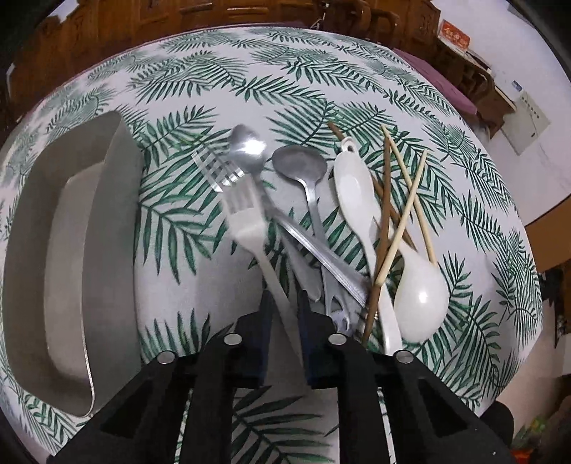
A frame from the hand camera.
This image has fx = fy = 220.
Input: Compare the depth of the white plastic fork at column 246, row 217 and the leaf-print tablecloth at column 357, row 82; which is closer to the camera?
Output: the white plastic fork
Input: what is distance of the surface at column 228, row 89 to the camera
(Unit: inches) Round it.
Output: 8 in
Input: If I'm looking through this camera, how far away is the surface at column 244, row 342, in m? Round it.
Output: 0.08 m
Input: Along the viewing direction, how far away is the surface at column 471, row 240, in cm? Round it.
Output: 17 cm
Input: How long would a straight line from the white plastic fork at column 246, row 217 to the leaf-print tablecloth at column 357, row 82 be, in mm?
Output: 279 mm
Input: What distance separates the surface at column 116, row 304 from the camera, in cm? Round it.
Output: 9 cm
